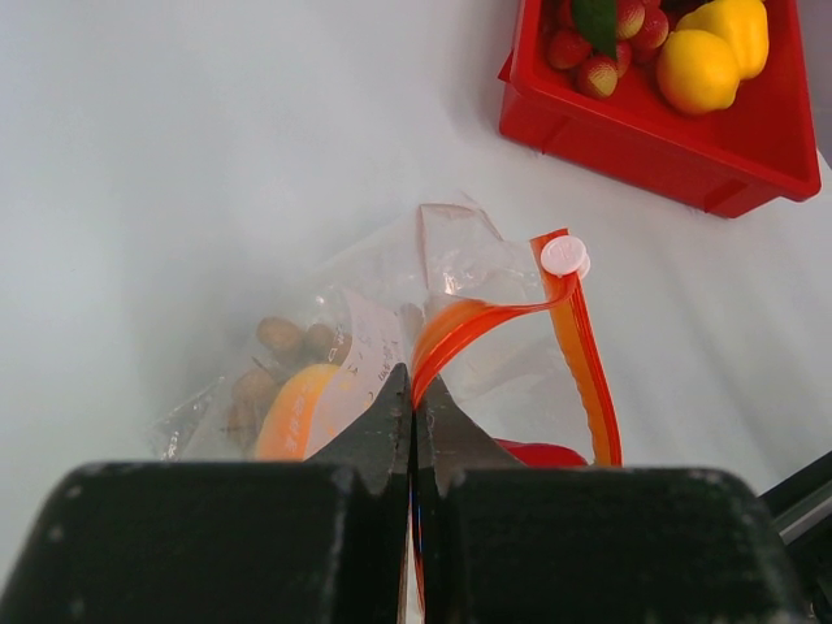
From this vantage point, how far off is the brown nut near (278, 334)? A rough figure will do.
about 33 centimetres
The brown nut near (278, 334) — how wide is it in reality? A rough figure will do.
about 2 centimetres
Camera-to-bag range? A rough figure will do.
about 33 centimetres
If you measured the brown nut near (278, 334) with a tape, what would you get along its longest side? A rough figure will do.
about 3 centimetres
